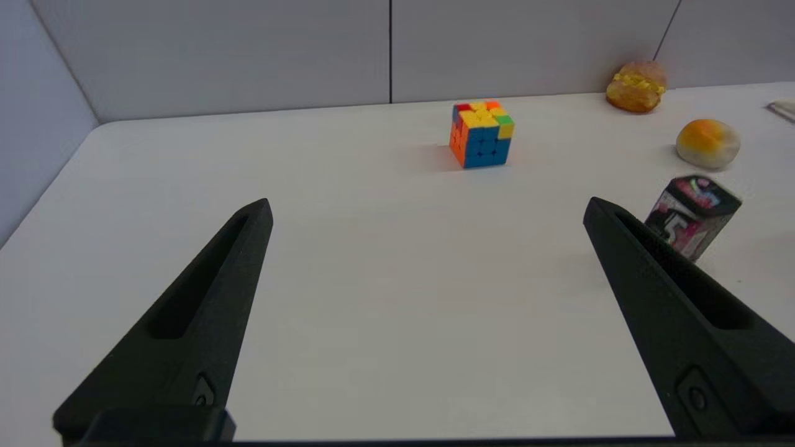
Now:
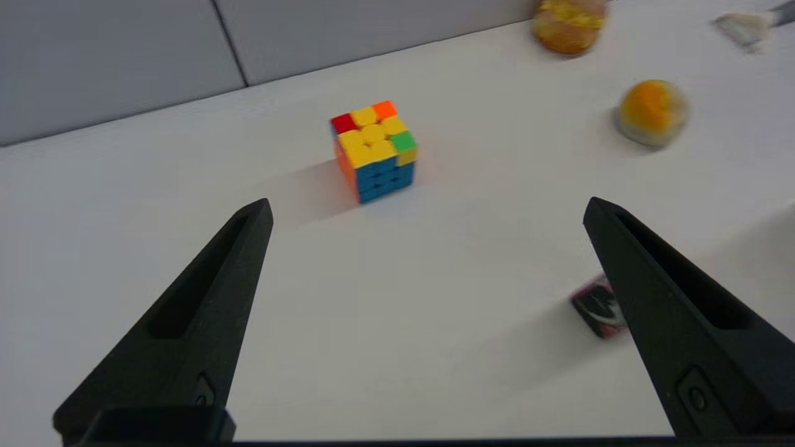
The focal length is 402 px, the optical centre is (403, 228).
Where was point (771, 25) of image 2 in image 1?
out of view
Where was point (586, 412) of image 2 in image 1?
hidden
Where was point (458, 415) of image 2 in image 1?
[528, 298]
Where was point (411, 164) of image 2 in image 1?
[507, 140]
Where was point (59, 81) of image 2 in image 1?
[284, 73]
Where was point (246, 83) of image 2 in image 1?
[390, 100]
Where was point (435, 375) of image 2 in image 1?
[511, 271]
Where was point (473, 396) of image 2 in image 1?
[542, 289]
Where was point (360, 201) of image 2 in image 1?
[464, 166]
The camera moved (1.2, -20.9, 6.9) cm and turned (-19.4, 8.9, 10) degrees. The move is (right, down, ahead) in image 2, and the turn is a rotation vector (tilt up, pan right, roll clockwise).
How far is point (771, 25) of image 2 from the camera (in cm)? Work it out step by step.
In image 1: out of view, so can't triangulate
Depth by eye ≈ 49.2 cm
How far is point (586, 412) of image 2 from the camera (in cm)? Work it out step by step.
In image 1: hidden, so can't triangulate
Depth by eye ≈ 29.1 cm
